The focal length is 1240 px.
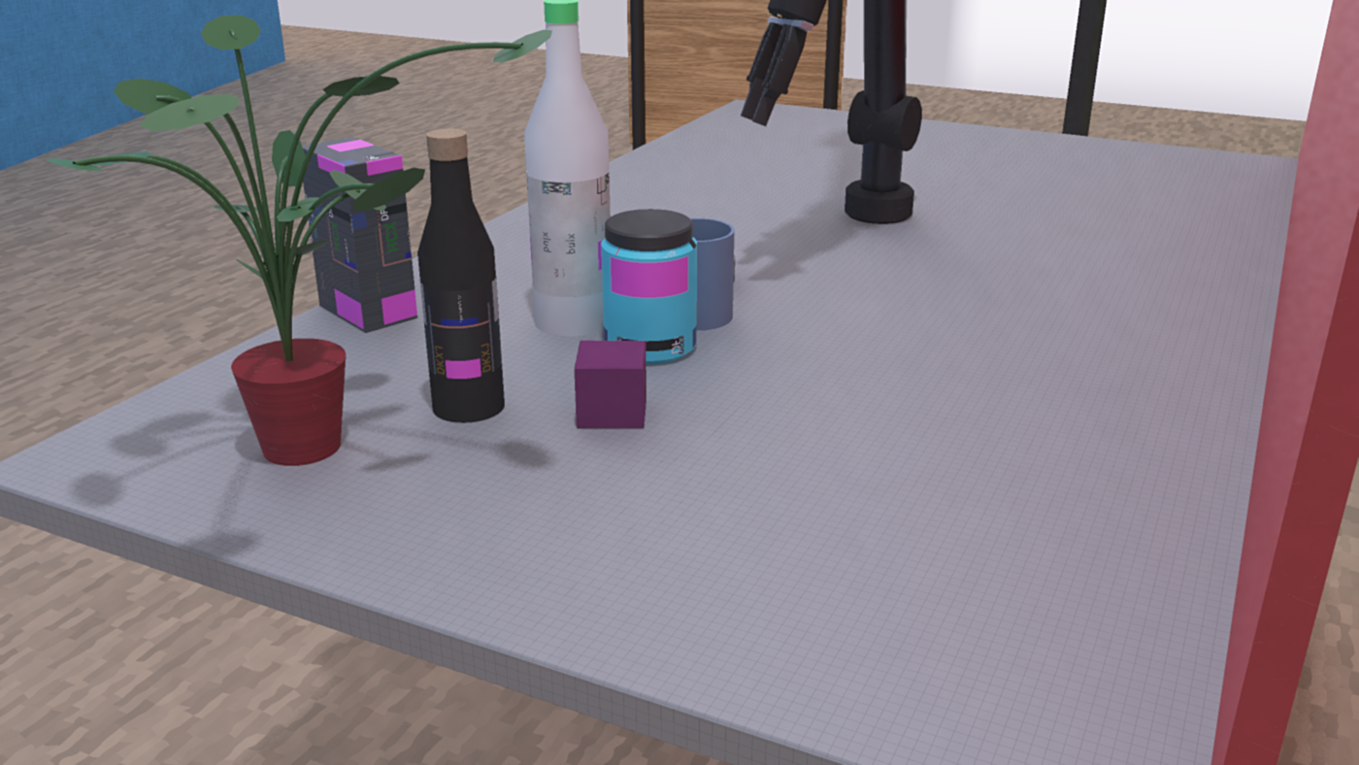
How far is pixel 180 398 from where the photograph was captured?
105.0 centimetres

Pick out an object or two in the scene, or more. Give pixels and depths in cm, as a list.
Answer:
- jar [650, 282]: 107.2 cm
- cube [611, 384]: 98.1 cm

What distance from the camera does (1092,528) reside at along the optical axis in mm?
862

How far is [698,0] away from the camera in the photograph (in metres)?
2.348

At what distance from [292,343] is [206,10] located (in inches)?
193.51

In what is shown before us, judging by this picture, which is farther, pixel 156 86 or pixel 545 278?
pixel 545 278

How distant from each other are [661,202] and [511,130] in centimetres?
330.2

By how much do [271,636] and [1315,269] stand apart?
1617mm

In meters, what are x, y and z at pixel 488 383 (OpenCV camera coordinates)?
(-0.155, 0.001, 1.003)

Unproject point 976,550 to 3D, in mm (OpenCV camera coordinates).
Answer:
(201, 114, 836)

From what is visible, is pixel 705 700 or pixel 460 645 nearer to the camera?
pixel 705 700

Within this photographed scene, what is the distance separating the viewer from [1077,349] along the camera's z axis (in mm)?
1142

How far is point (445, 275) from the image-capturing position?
953mm

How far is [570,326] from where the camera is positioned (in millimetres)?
1166

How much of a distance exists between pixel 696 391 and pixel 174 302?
2429mm

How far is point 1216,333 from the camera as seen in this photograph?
3.856ft

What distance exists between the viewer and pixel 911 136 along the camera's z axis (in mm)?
1452

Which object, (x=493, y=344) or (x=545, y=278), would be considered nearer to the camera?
(x=493, y=344)
